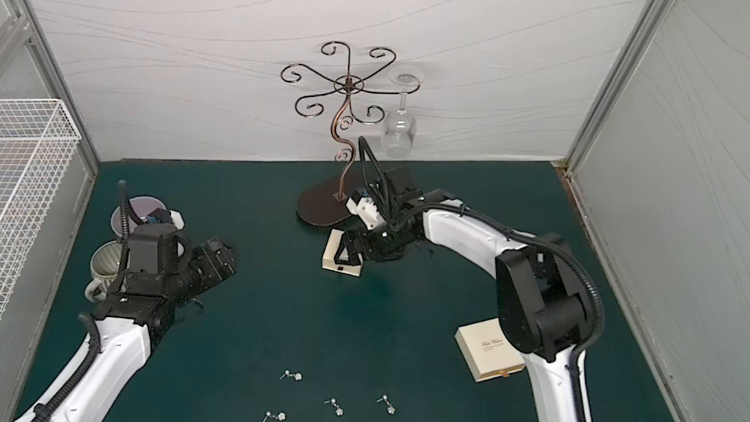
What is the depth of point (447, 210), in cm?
74.1
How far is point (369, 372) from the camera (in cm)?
90.4
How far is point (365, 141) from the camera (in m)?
0.887
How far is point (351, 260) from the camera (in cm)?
93.2
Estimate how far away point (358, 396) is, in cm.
87.3
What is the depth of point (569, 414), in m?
0.628
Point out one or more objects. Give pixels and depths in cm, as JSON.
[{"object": "white wire basket", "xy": [3, 170], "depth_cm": 78.3}, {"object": "clear wine glass", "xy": [400, 127], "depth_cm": 98.3}, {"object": "bronze scroll stand rod", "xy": [351, 161], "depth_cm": 108.4}]
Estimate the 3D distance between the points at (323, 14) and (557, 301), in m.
0.678
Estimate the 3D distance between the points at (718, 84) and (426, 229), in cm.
56.7
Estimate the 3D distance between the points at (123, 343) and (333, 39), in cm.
71.9
